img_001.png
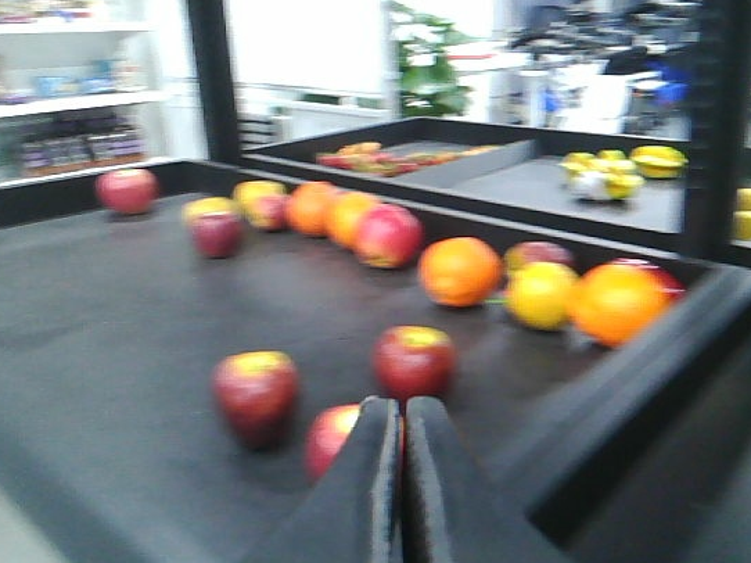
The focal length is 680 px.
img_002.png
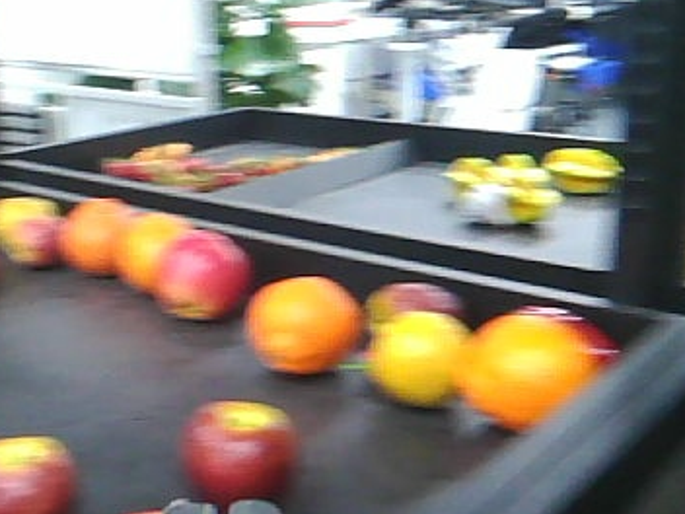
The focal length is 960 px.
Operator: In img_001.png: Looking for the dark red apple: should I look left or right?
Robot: Left
